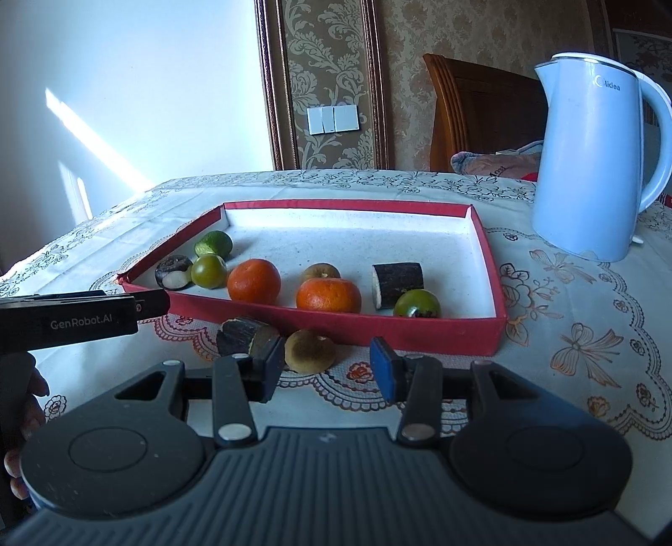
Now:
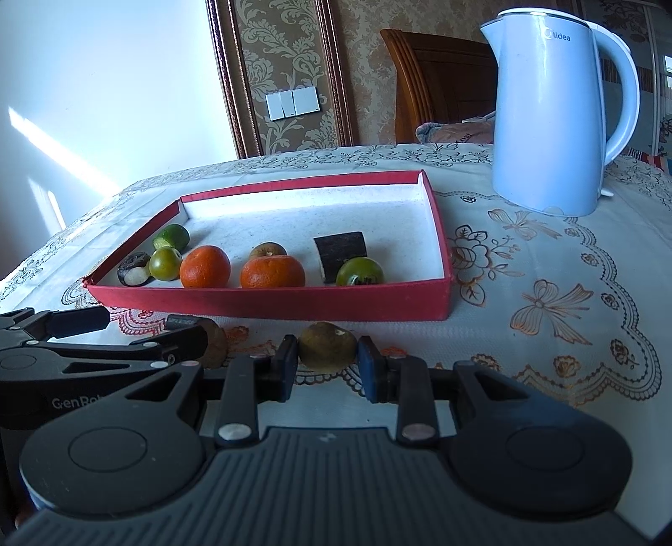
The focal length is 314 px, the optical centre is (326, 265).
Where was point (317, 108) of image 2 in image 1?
[357, 127]
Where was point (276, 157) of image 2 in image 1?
[316, 173]
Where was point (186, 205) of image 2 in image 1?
[228, 211]
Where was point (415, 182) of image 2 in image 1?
[462, 215]
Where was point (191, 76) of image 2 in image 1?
[234, 81]
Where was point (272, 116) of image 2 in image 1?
[311, 130]
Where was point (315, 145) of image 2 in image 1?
[351, 163]
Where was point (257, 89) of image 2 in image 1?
[299, 101]
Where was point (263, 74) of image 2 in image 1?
[307, 87]
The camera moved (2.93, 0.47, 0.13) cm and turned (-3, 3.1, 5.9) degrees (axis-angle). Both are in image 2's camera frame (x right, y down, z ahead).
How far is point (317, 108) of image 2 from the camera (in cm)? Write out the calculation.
Same point in image 1: (357, 127)
Lens distortion: too large to triangulate
Depth: about 97.3 cm
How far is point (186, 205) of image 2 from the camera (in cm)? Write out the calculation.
Same point in image 1: (228, 211)
Lens distortion: too large to triangulate
Depth: about 39.2 cm
